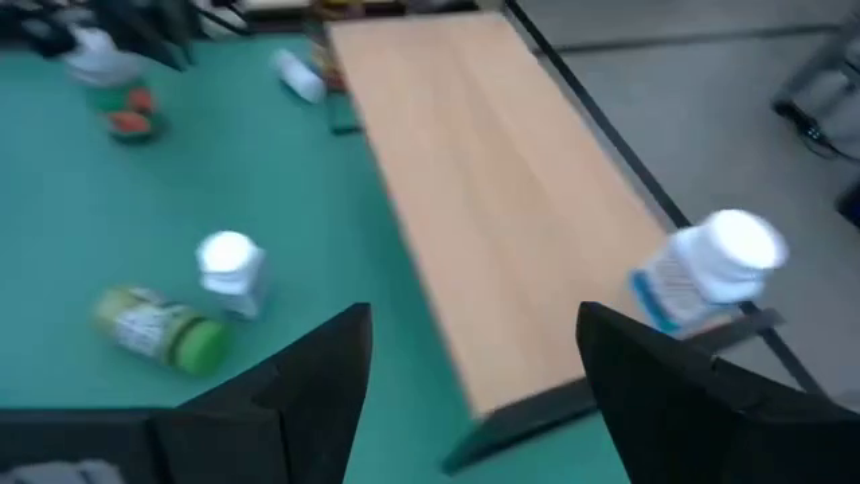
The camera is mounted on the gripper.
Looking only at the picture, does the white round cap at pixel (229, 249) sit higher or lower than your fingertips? The white round cap at pixel (229, 249) is higher in the picture.
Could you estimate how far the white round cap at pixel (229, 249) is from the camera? Maybe 347 millimetres.
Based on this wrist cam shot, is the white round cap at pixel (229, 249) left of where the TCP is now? yes
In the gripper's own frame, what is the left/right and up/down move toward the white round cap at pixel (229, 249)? You'd move 172 millimetres to the left and 69 millimetres down.
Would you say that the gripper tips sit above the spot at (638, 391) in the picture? Yes.
